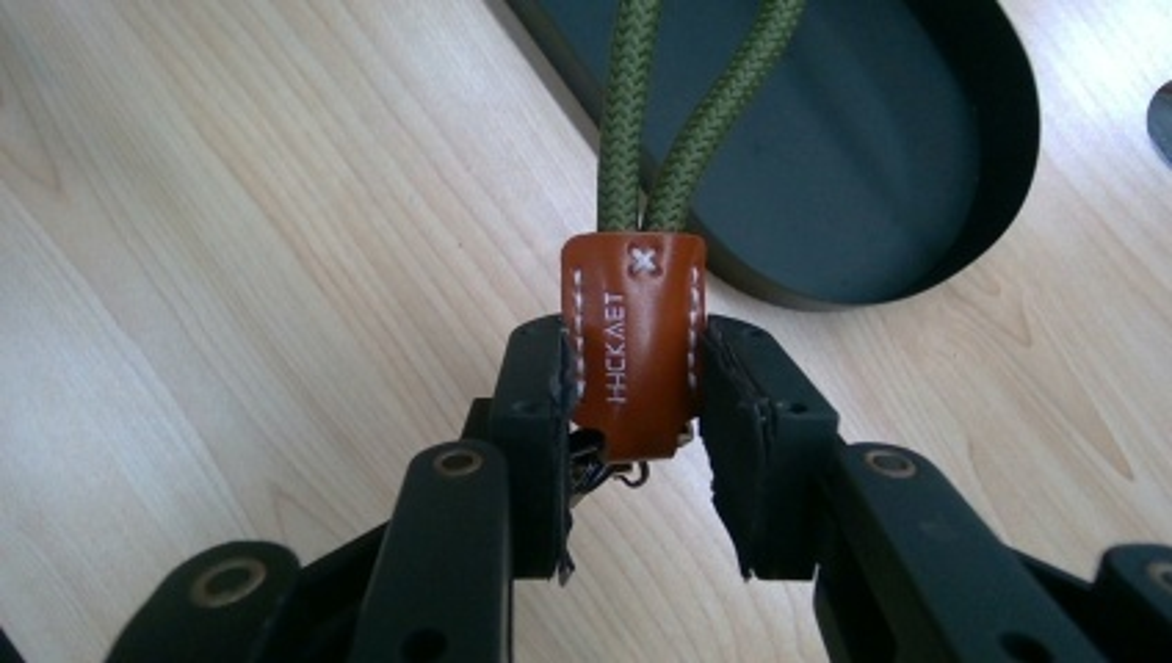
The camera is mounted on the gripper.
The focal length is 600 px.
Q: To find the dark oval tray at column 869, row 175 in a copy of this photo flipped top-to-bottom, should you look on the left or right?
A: Right
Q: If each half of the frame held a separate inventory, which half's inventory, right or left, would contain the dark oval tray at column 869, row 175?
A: Right
